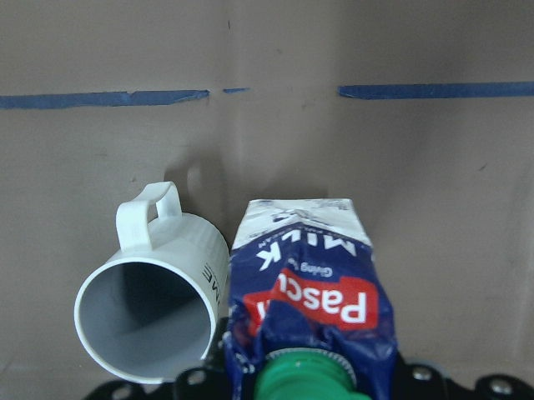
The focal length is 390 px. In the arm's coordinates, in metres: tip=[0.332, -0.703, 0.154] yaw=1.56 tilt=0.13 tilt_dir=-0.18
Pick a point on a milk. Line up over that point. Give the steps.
Milk: pixel (309, 299)
Where the gripper would land: (288, 231)
Error right in the picture: about 0.003 m
Error up in the picture: about 0.027 m (measured in the arm's xy plane; from this camera angle, the point appears below the landing spot)
Picture right, in the arm's axes = (cos(yaw), sin(yaw)) = (cos(1.56), sin(1.56)) = (0.011, 1.000)
Picture up, in the arm's axes = (-sin(yaw), cos(yaw)) = (-1.000, 0.011)
Move = error right * picture right + error up * picture up = 0.003 * (0.011, 1.000) + 0.027 * (-1.000, 0.011) = (-0.027, 0.003) m
New position = tip + move = (0.332, -0.703) + (-0.027, 0.003) = (0.305, -0.700) m
Distance to move = sqrt((-0.027)^2 + 0.003^2) = 0.027 m
Already lined up (within 0.02 m)? 0.027 >= 0.02, so no
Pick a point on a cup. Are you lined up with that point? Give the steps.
Cup: pixel (151, 312)
Where the gripper would land: (288, 231)
Error right in the picture: about -0.104 m
Error up in the picture: about -0.053 m
Picture right, in the arm's axes = (cos(yaw), sin(yaw)) = (cos(1.56), sin(1.56)) = (0.011, 1.000)
Picture up, in the arm's axes = (-sin(yaw), cos(yaw)) = (-1.000, 0.011)
Move = error right * picture right + error up * picture up = -0.104 * (0.011, 1.000) + (-0.053) * (-1.000, 0.011) = (0.052, -0.105) m
New position = tip + move = (0.332, -0.703) + (0.052, -0.105) = (0.384, -0.808) m
Distance to move = sqrt(0.052^2 + (-0.105)^2) = 0.117 m
Lined up (within 0.02 m)? 0.117 >= 0.02, so no
